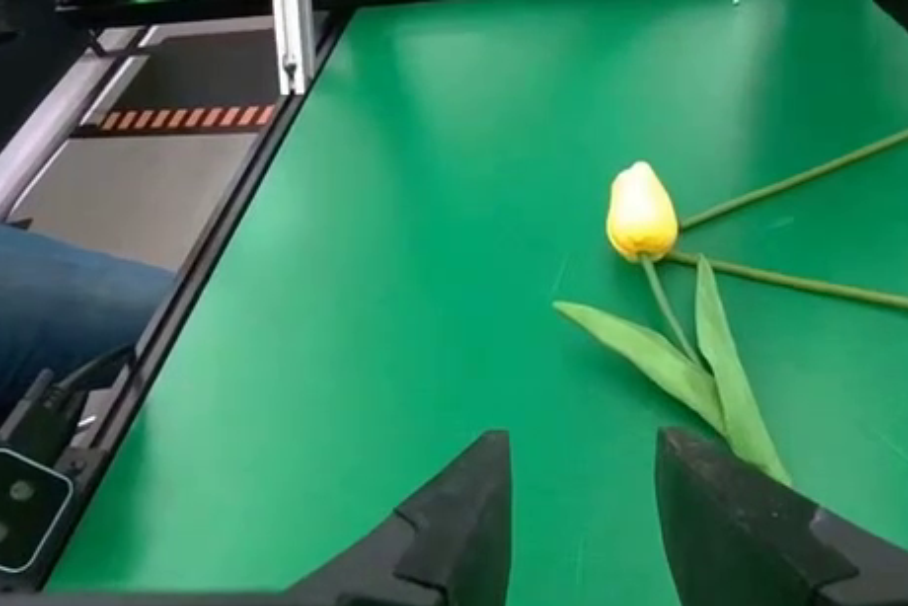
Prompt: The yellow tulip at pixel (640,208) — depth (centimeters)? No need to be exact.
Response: 29cm.

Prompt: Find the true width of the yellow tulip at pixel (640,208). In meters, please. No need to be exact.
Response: 0.03m.

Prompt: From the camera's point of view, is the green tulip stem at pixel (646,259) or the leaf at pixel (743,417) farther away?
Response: The green tulip stem.

